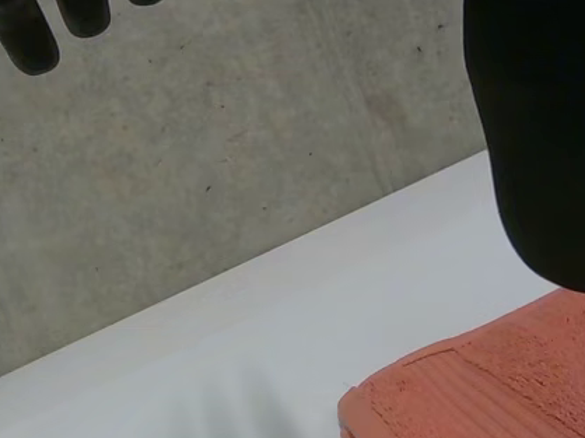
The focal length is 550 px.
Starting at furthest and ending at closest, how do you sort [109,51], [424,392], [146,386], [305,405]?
[109,51] → [146,386] → [305,405] → [424,392]

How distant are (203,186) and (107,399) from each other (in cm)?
27.8

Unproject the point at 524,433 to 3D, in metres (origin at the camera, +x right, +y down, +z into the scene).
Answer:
(0.094, 0.088, 0.236)

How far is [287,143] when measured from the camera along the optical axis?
66.0cm

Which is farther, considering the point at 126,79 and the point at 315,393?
the point at 126,79

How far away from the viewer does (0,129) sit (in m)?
0.574

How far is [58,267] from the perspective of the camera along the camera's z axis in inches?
24.10

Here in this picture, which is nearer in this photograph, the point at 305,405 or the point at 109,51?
the point at 305,405

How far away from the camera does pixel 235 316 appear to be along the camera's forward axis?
1.660 ft

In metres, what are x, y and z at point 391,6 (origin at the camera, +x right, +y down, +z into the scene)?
(0.120, -0.260, 0.668)

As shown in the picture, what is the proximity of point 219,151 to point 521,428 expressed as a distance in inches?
18.55

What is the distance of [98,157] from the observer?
0.605 meters

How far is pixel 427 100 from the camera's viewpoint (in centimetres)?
69.9

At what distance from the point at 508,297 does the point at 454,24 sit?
45.1 cm

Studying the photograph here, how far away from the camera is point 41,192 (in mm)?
595

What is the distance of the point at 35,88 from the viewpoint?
22.71 inches

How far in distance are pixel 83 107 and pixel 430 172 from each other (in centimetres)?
43.1

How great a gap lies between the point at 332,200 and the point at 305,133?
0.294 ft

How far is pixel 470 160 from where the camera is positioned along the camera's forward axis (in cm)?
70.5

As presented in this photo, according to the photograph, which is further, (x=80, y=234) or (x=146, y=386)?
(x=80, y=234)

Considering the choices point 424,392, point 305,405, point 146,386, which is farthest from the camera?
point 146,386

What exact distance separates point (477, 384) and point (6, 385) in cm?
51.0

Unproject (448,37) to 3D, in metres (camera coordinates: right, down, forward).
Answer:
(0.194, -0.228, 0.693)
